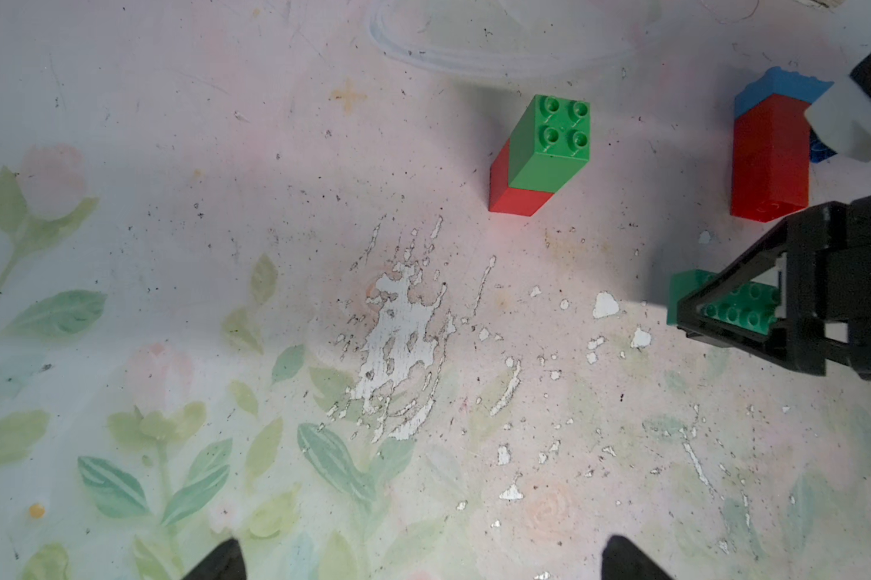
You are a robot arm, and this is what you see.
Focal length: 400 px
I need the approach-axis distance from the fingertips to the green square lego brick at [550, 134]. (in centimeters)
Approx. 16.6cm
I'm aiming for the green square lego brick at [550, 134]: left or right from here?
Right
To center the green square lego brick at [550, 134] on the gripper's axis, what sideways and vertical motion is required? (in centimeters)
Right by 6.8cm / up by 7.5cm
